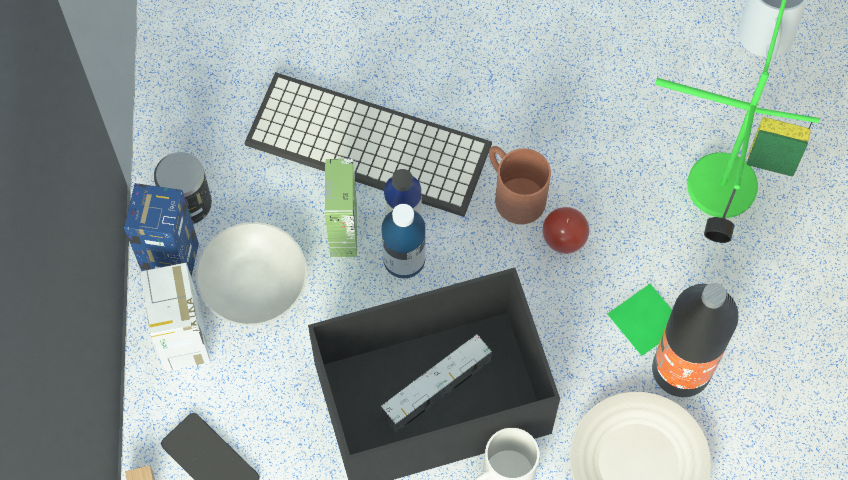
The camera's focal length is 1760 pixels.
Operator: Tell me how far into the scene the sponge @ [778, 146] sits, measured from the camera.
Robot: 2.46 metres.
Operator: At what distance from the camera does the cap @ [719, 230] appear?
Robot: 2.43 metres.
Operator: Could you estimate how far the mug @ [765, 23] is from the camera?
Robot: 2.41 metres.
Operator: Checking: how far is the box @ [160, 228] from my camera right now?
Robot: 2.44 metres.
Operator: How far away does the spot at pixel [558, 144] sit from the point where this was shot?
Robot: 2.71 metres.
Operator: Now find how far the cap @ [719, 230] is from the box @ [160, 228].
Robot: 0.77 metres.
Operator: How much is the distance from the sponge @ [778, 146] to the mug @ [765, 23]?
Robot: 0.18 metres.
